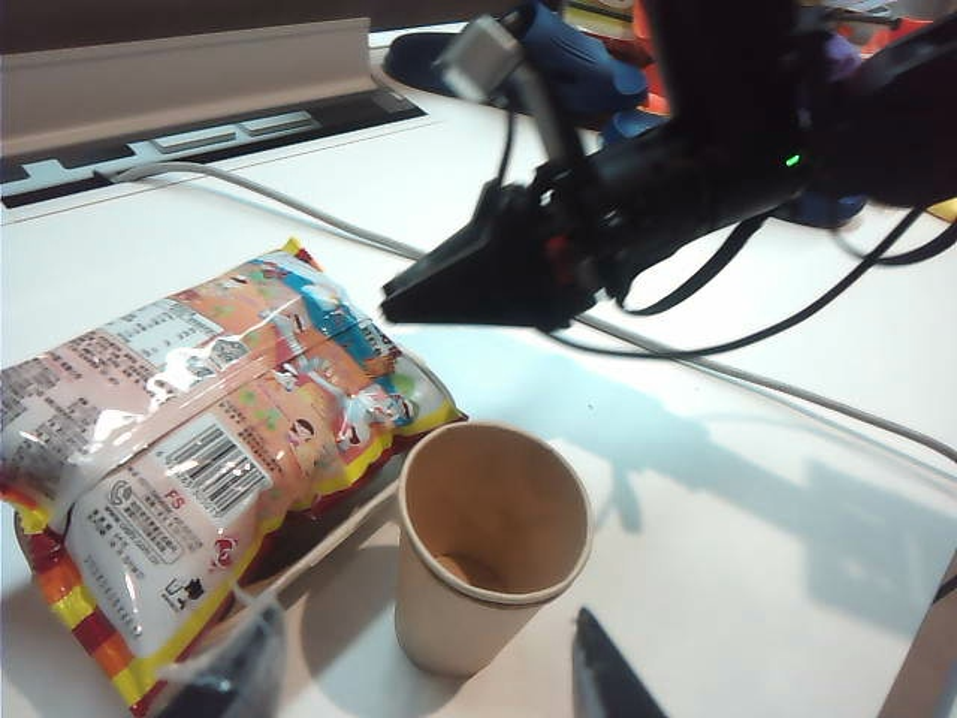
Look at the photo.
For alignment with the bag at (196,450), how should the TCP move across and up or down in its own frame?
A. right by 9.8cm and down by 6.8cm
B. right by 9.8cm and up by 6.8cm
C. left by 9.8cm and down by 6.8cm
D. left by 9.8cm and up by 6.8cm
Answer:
C
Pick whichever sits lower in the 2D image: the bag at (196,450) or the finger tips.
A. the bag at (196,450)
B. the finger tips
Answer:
B
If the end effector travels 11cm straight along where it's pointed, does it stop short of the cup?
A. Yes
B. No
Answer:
A
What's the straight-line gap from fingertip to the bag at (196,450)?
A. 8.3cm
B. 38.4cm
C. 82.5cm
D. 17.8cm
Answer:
D
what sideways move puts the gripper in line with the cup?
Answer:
Right by 0.8cm
